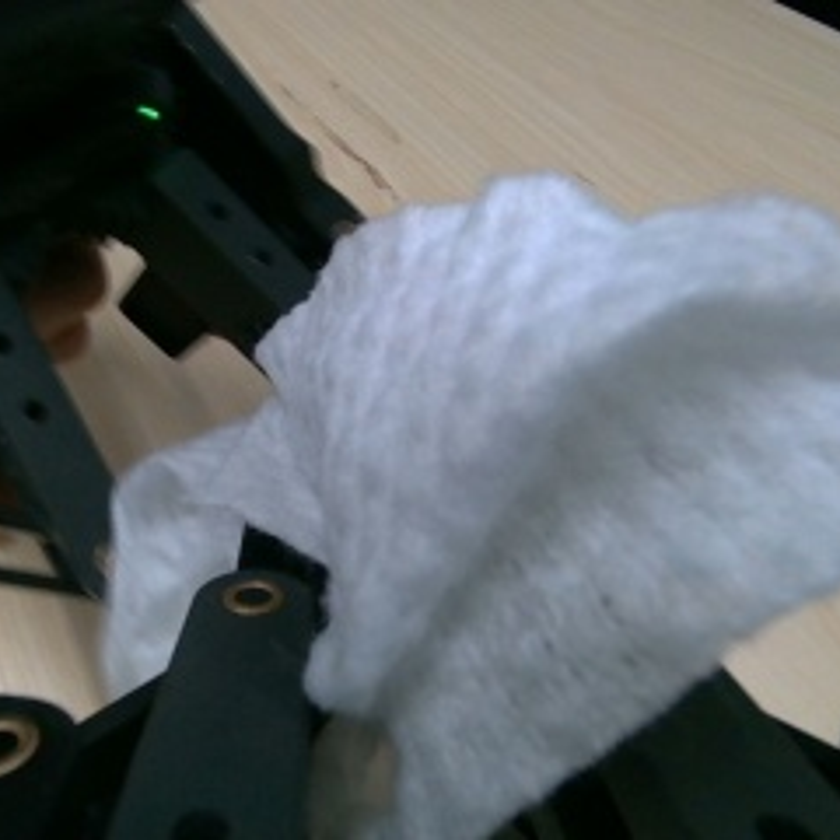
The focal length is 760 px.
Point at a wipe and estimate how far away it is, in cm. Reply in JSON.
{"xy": [582, 456], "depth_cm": 6.2}
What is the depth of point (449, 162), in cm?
31.4
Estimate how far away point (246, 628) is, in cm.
7.1
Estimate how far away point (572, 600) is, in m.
0.061
